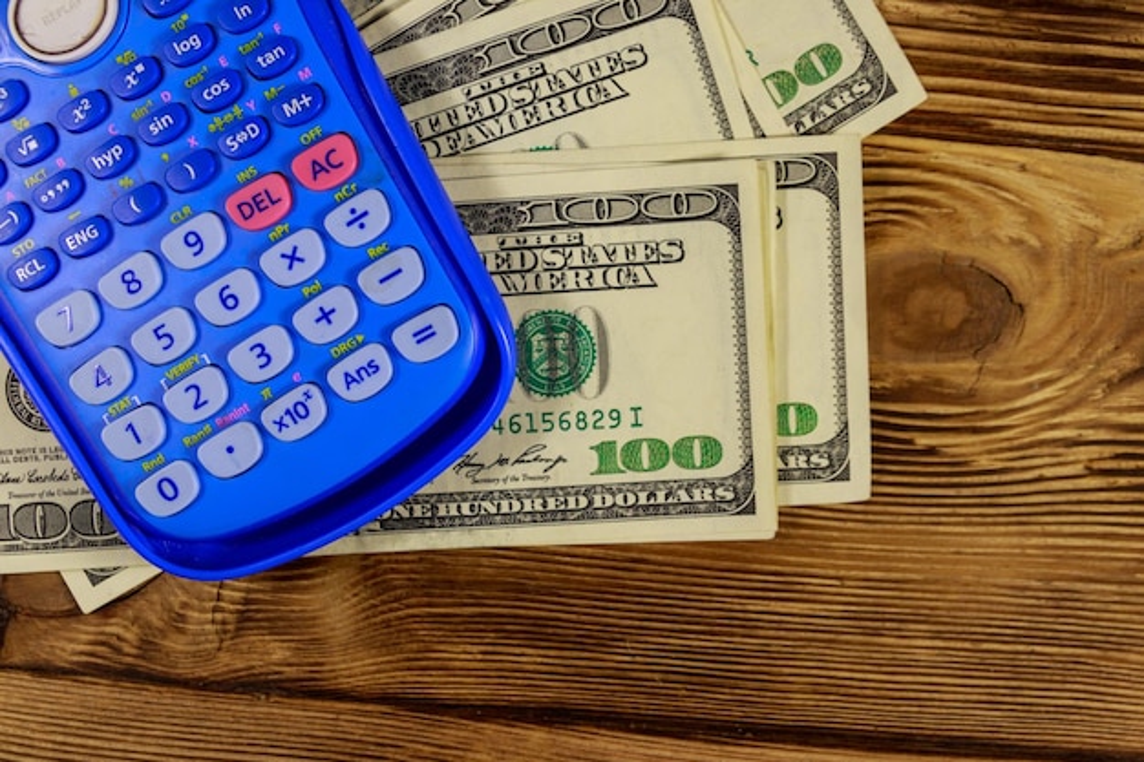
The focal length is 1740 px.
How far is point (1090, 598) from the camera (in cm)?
30.9
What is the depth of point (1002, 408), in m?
0.305
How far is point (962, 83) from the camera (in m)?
0.300
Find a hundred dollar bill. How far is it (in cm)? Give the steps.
Pixel: (616, 366)
Edges: (547, 541), (693, 165)
Size in pixels = sqrt((693 - 547)^2 + (541 - 165)^2) = 403 px
True size: about 7.1 cm
Depth = focal length * true size / size in pixels = 1740 * 7.1 / 403 = 30.7 cm
